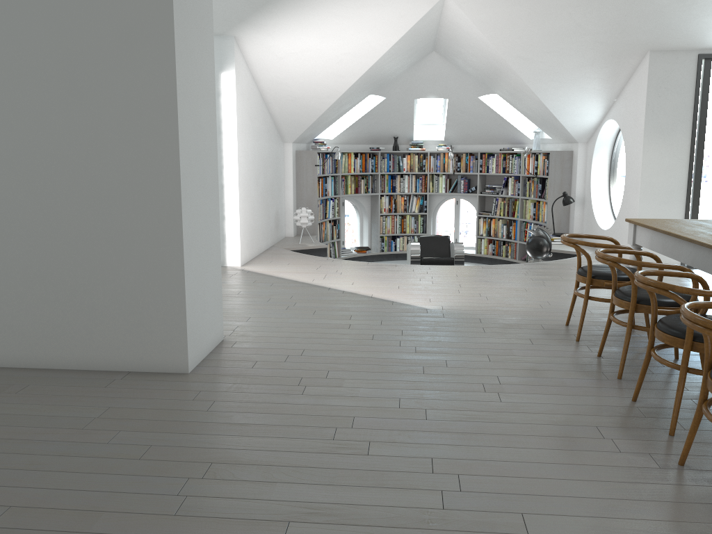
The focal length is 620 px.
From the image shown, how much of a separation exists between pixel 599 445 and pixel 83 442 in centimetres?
238

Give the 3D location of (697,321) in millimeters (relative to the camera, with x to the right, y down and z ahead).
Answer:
(1262, 270, 2281)

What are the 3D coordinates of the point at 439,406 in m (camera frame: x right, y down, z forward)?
(0.44, 0.84, 3.26)

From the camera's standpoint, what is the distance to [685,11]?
6.16 metres

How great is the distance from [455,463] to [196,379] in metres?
1.70

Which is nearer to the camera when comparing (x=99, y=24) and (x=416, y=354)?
(x=99, y=24)

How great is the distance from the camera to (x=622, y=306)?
3712 mm

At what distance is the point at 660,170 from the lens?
702 cm

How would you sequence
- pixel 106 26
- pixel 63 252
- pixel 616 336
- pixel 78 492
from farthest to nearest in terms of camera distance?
pixel 616 336, pixel 63 252, pixel 106 26, pixel 78 492

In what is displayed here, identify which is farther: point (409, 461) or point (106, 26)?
point (106, 26)

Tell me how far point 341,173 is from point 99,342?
24.2 feet

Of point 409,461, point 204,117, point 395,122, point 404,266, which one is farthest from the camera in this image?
point 395,122

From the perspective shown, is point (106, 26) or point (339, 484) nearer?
point (339, 484)

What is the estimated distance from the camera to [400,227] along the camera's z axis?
38.1ft

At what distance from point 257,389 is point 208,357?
2.25ft

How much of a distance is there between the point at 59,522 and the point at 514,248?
9494 millimetres

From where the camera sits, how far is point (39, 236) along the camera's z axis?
12.1 feet

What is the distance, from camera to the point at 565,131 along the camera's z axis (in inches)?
354

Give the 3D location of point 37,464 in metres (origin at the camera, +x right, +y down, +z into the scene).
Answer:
(-1.37, 0.93, 2.65)

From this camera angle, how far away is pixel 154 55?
347cm

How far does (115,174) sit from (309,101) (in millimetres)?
4989

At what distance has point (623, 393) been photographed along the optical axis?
3.44 m

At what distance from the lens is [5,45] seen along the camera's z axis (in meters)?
3.54
